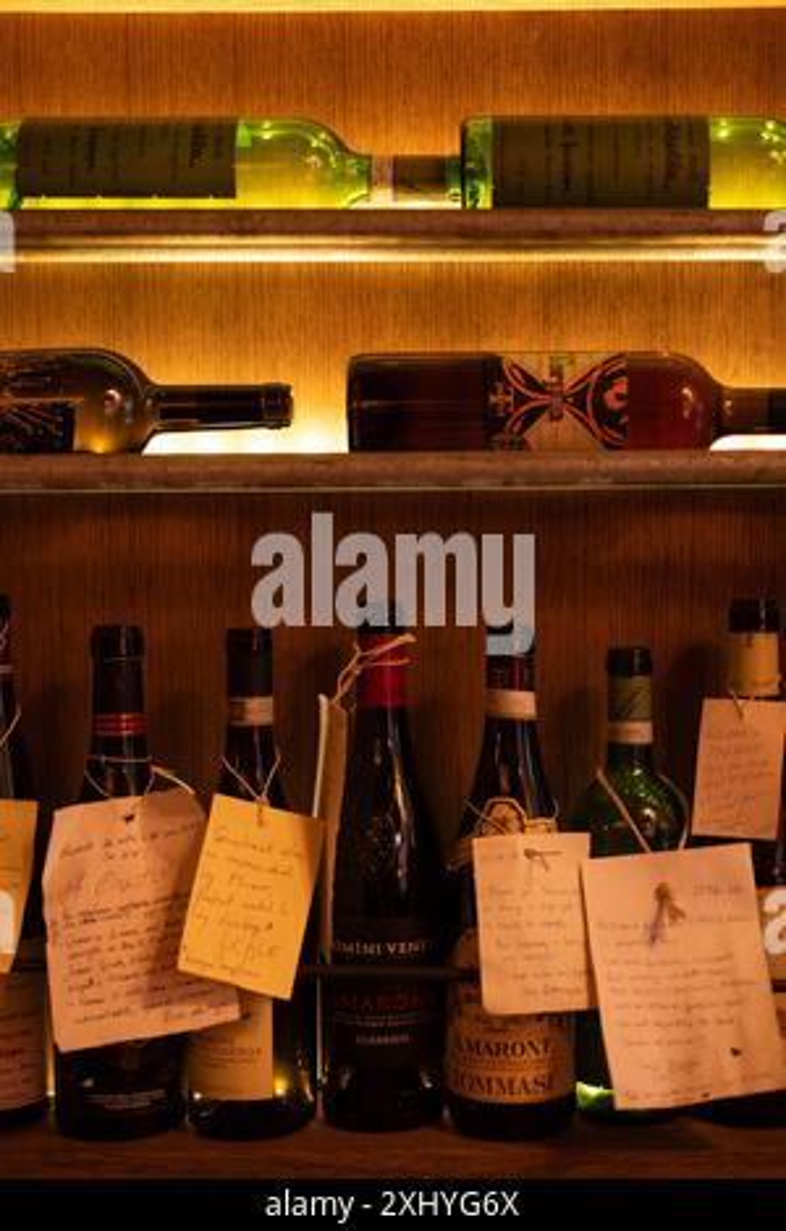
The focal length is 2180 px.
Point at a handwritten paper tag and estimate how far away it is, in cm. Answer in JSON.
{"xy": [328, 805], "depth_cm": 127.8}
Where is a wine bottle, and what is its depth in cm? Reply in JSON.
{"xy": [386, 918], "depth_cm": 131.6}
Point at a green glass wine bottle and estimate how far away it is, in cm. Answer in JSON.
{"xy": [624, 831], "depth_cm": 135.1}
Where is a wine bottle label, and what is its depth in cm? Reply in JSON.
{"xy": [127, 158], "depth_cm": 127.3}
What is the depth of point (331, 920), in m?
1.299
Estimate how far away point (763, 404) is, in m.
1.293
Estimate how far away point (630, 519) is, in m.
1.404
